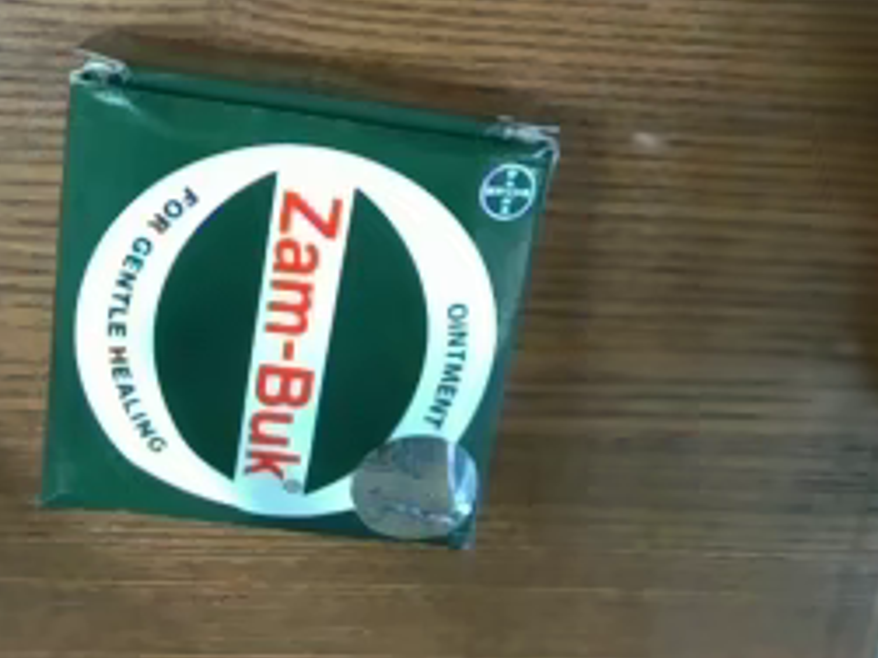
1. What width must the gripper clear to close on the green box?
6.0 centimeters
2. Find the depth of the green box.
14.5 centimeters
